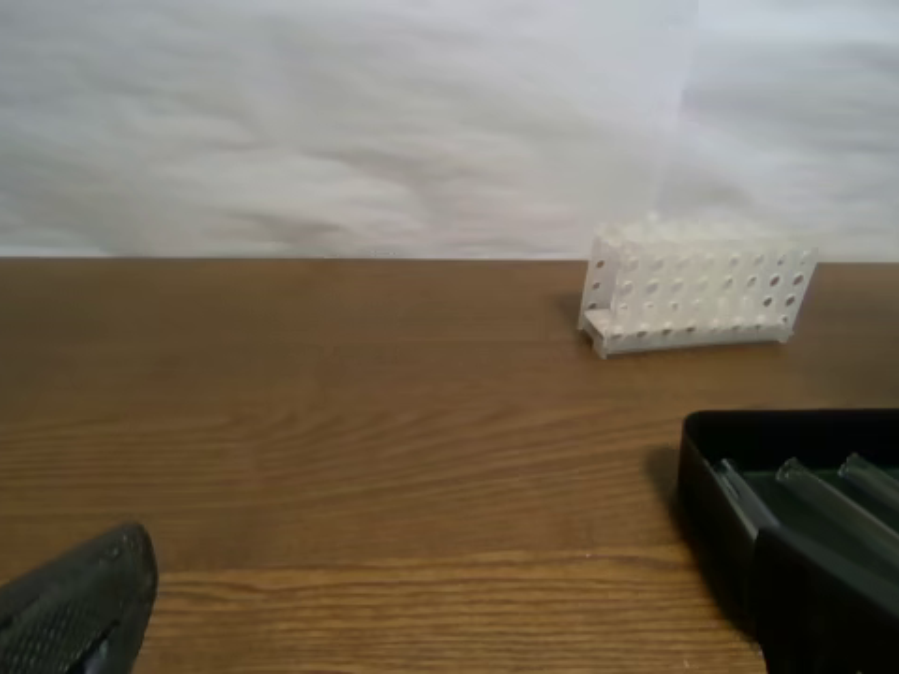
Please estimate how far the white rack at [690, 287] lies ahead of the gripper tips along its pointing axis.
36.9 cm

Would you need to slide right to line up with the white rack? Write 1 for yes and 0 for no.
1

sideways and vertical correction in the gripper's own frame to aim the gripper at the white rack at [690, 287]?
right 17.6 cm; down 9.7 cm

